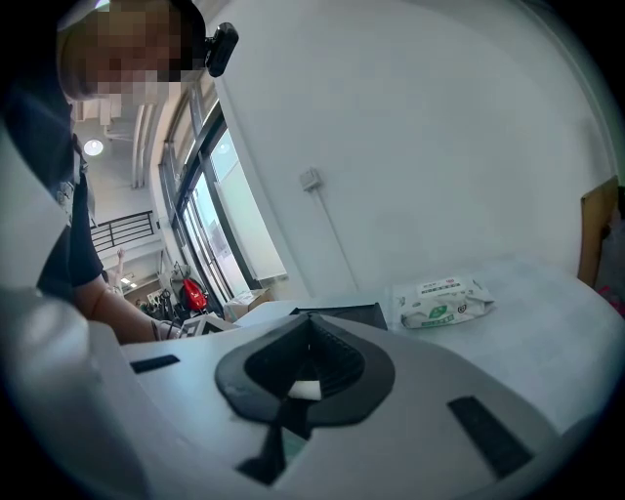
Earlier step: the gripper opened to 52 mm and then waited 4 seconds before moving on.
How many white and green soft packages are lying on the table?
One
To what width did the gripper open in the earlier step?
52 mm
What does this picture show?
A fisheye view past a grey and black gripper shows a white table with a soft package on it, a plain white wall, tall windows, and a person in a dark short-sleeved top standing at the left.
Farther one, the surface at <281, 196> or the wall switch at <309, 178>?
The surface at <281, 196> is deeper.
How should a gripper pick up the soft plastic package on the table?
Gently, without squeezing hard
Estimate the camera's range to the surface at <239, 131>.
About 75.6 cm.
